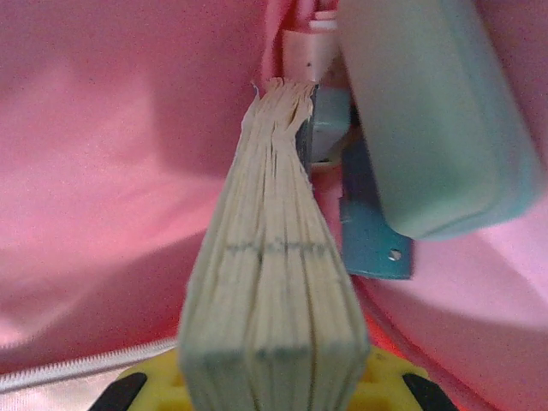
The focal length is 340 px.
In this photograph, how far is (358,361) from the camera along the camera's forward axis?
0.200 feet

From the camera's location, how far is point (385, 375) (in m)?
0.06

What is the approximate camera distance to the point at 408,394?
0.187 ft

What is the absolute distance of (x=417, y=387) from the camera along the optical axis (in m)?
0.06

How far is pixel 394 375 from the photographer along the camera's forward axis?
63 millimetres
